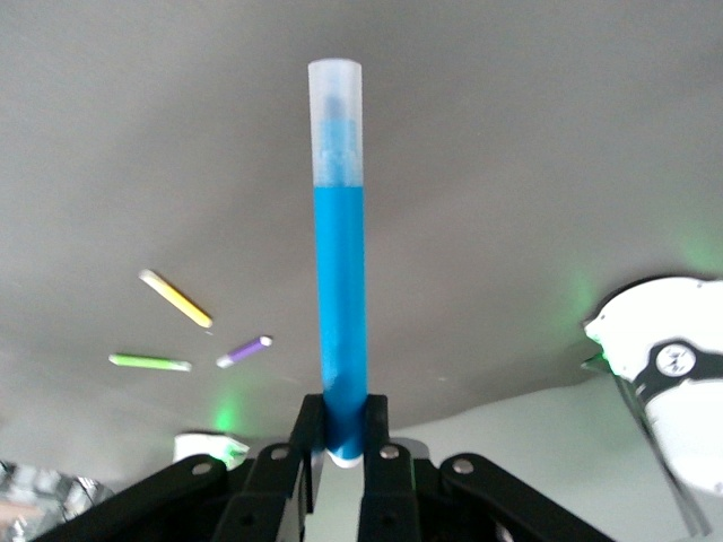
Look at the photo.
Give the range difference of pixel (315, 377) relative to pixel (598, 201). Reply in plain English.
The gap is 13.9 inches.

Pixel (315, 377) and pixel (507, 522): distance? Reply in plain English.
About 30.5 inches apart.

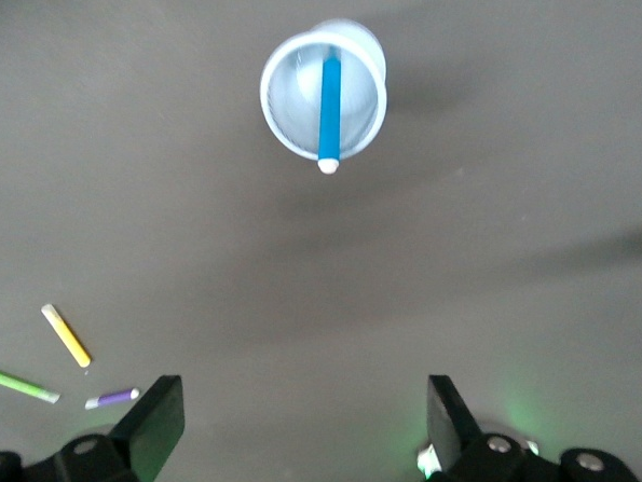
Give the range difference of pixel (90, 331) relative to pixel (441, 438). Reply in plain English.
The gap is 21.3 inches.

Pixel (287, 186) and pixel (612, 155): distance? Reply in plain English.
About 12.4 inches apart.

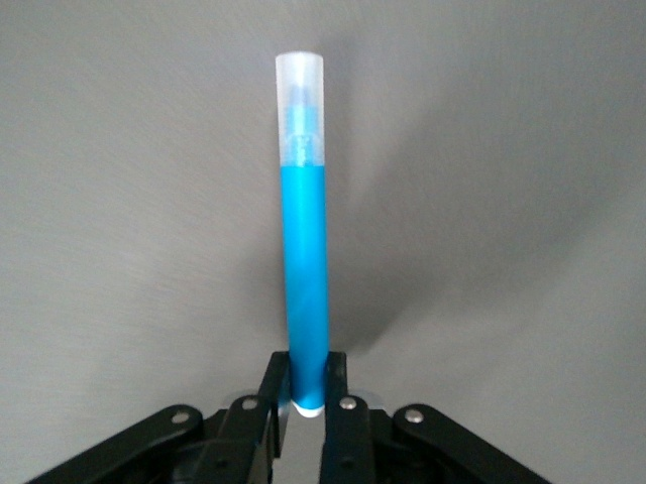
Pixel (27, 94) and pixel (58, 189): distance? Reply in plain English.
About 1.4 inches apart.

